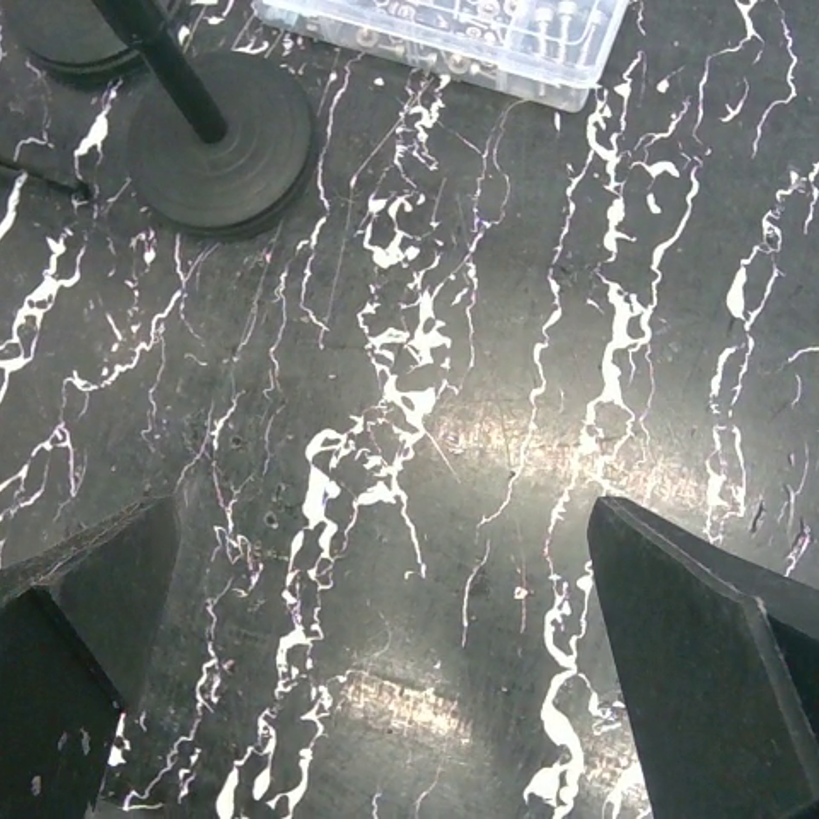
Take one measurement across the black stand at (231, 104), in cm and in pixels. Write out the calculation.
True span ≈ 9.8 cm
Endpoints: (132, 126), (300, 89)
Apparent span = √((300 - 132)² + (126 - 89)²) = 172 px
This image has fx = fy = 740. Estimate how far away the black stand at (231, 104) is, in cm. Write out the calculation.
Distance from the camera = focal length × true span / apparent span = 740 × 9.8 / 172 = 42.2 cm
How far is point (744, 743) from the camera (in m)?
0.085
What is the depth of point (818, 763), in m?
0.071
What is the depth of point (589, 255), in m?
0.389
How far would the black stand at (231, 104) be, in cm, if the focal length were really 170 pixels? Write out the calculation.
Distance from the camera = focal length × true span / apparent span = 170 × 9.8 / 172 = 9.7 cm
